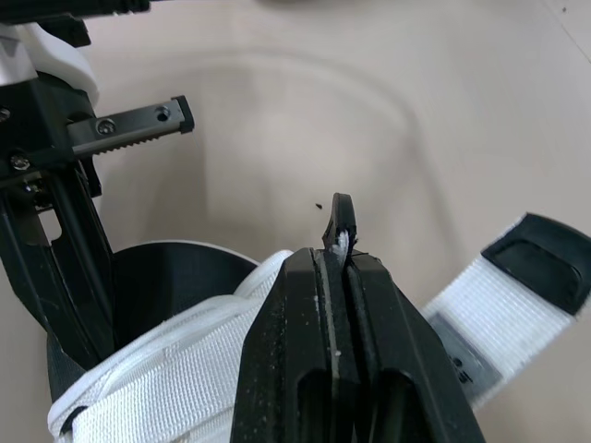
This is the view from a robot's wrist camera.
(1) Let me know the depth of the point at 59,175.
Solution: about 4.8in
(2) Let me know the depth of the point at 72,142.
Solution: about 4.7in
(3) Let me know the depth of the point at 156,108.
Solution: about 5.4in
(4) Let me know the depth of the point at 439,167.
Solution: about 7.5in
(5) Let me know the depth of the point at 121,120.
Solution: about 5.1in
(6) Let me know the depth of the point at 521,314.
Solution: about 3.4in
